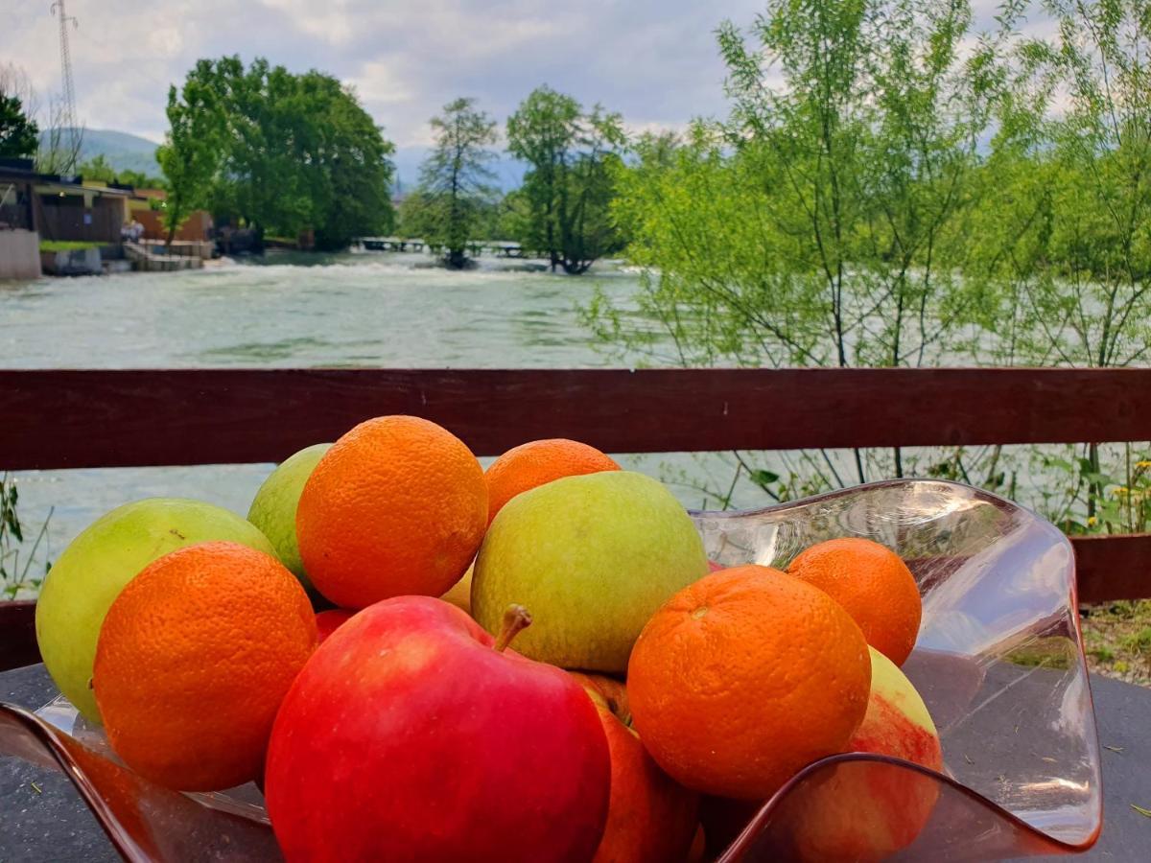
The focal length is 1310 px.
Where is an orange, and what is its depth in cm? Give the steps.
Position in the image: (200, 664)
Edges: (152, 779), (248, 548)
Size in the image = √((248 - 152)² + (779 - 548)²) = 250 px
Physical size ≈ 7.8 cm
Depth = focal length × physical size / size in the image = 1310 × 7.8 / 250 = 40.9 cm
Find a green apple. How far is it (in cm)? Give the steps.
Position in the image: (109, 575)
Edges: (40, 654), (201, 501)
Size in the image = √((201 - 40)² + (654 - 501)²) = 222 px
Physical size ≈ 7.0 cm
Depth = focal length × physical size / size in the image = 1310 × 7.0 / 222 = 41.3 cm
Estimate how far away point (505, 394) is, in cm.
44.9
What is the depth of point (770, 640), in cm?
41.0
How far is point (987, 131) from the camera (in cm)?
50.0
